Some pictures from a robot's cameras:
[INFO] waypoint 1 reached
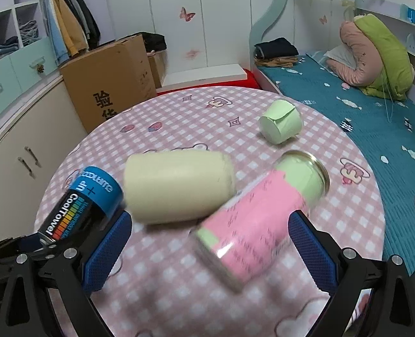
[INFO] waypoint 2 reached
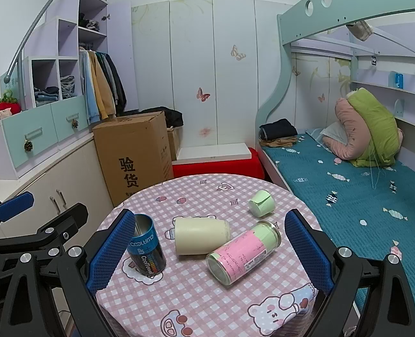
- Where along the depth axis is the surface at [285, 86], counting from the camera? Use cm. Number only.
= 167.9
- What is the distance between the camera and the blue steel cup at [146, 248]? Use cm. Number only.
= 30.9
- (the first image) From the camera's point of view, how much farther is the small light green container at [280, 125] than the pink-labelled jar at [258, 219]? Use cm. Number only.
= 11.6
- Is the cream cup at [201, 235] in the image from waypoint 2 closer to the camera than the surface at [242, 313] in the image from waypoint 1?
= No.
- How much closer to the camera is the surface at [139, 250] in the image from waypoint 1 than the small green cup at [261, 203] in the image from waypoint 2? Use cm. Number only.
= 25.3
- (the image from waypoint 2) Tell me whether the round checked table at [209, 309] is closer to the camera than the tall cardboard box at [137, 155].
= Yes.
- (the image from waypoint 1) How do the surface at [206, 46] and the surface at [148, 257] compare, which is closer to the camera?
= surface at [148, 257]
